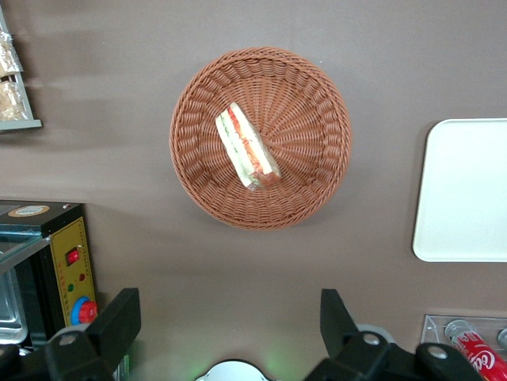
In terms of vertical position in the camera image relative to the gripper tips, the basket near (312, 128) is further up.
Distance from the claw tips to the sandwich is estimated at 310mm.
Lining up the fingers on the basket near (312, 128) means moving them 110mm right and 103mm up.
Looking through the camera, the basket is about 520mm away.
